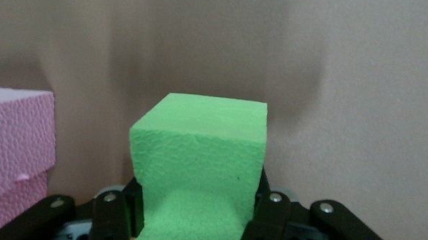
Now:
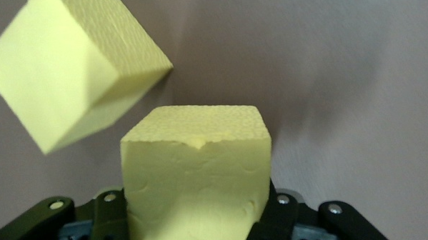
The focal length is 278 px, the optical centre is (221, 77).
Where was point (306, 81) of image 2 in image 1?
out of view
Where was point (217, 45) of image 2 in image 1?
out of view
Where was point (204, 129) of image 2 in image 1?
moved
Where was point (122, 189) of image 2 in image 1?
on the gripper
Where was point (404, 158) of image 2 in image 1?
out of view
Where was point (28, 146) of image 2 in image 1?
out of view
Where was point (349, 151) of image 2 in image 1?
out of view
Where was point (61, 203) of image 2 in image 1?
on the gripper
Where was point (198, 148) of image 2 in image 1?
moved
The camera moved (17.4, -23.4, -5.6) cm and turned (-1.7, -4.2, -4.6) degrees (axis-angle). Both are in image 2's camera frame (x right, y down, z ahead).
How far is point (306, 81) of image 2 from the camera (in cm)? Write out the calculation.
Match in image 1: out of view, so can't triangulate
Depth by eye ≈ 16.4 cm
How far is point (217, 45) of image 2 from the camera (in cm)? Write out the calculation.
Match in image 1: out of view, so can't triangulate
Depth by eye ≈ 17.5 cm
